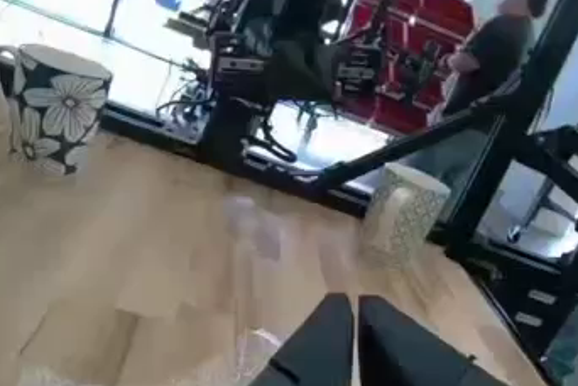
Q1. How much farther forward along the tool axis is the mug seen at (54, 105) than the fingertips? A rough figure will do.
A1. About 38 centimeters along the axis.

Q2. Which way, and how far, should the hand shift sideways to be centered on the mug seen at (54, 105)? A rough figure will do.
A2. Roughly 23 centimeters left.

